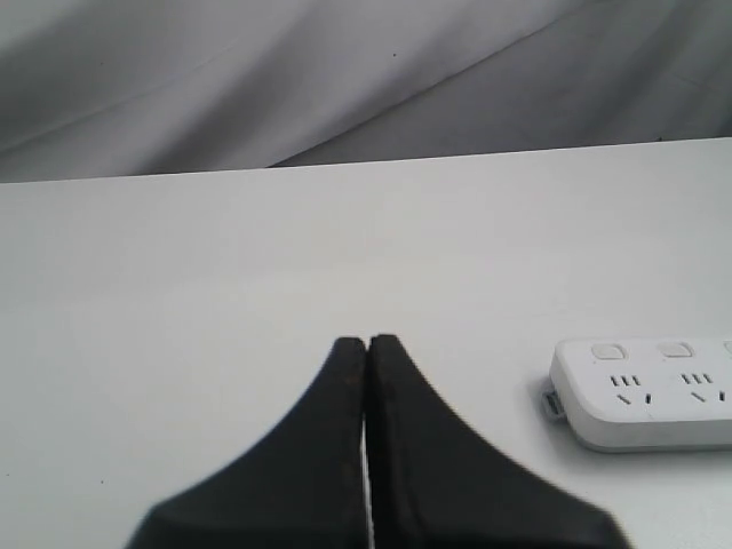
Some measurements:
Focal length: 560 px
Input: Estimate the distance between the camera and the bare white table @ x=228, y=264.
(A) 3915 mm (B) 503 mm (C) 997 mm (D) 1976 mm
Output: B
Input: Distance of the spot at pixel x=68, y=386 from the lens?
(A) 379 mm (B) 132 mm (C) 267 mm (D) 188 mm
Output: A
Input: Do you think the spot at pixel x=504, y=366 or the power strip @ x=641, y=395 is closer to the camera?
(A) the power strip @ x=641, y=395 (B) the spot at pixel x=504, y=366
Output: A
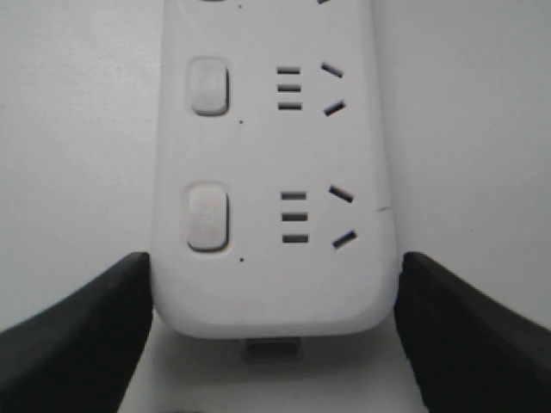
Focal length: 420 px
Input: Estimate the distance between the camera and the power strip @ x=275, y=285.
(A) 225 mm (B) 118 mm
Output: B
Input: Distance of the spot at pixel x=196, y=291 from the lens?
(A) 58 mm (B) 82 mm (C) 116 mm
Output: C
Input: Do you think the spot at pixel x=355, y=144 or the spot at pixel x=463, y=82 is closer to the camera?
(A) the spot at pixel x=463, y=82 (B) the spot at pixel x=355, y=144
Output: B
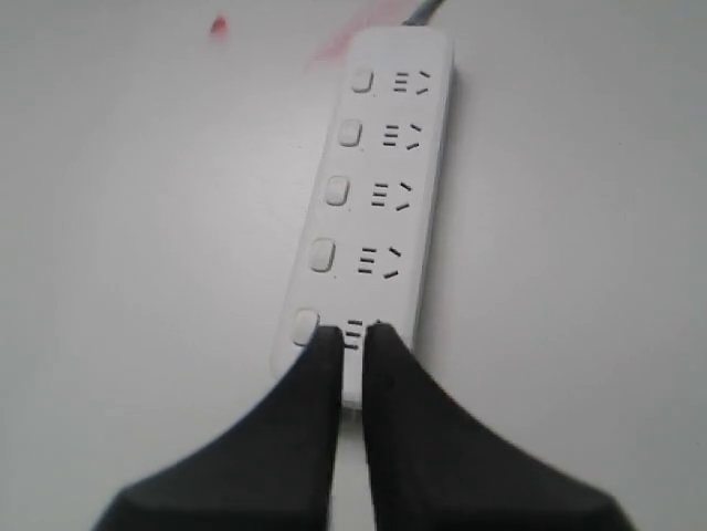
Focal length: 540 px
Input: Estimate the distance between the camera and the power strip @ x=381, y=199.
(A) 87 mm (B) 314 mm (C) 165 mm
Output: B
Input: Distance of the spot at pixel x=249, y=28 from the lens?
(A) 1122 mm (B) 437 mm (C) 700 mm (D) 272 mm
Output: B
Input: Do you think the spot at pixel x=464, y=351 or the spot at pixel x=304, y=111 is closer to the camera?
(A) the spot at pixel x=304, y=111 (B) the spot at pixel x=464, y=351
Output: B
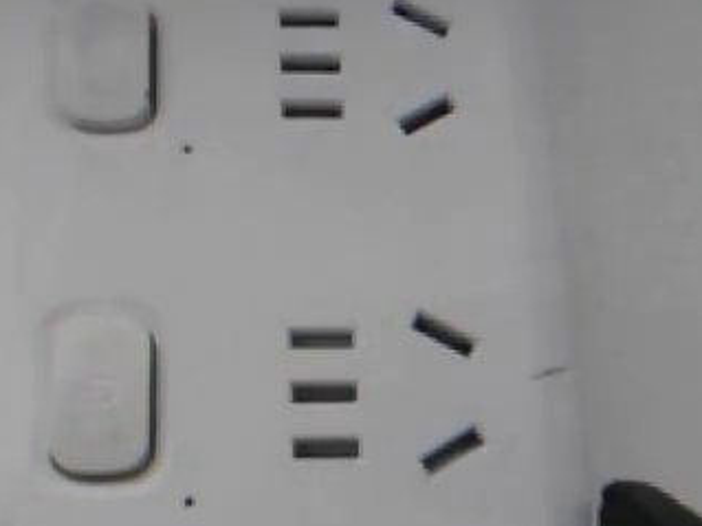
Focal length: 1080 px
Input: Estimate the distance between the camera and the strip @ x=276, y=278.
(A) 68 mm (B) 456 mm (C) 242 mm (D) 128 mm
Output: D
Input: Distance of the spot at pixel x=293, y=313 from the lens?
(A) 127 mm (B) 80 mm
Output: A
Input: Do you think the spot at pixel x=696, y=287 or the spot at pixel x=357, y=18 is closer to the camera?
(A) the spot at pixel x=696, y=287 (B) the spot at pixel x=357, y=18
Output: B
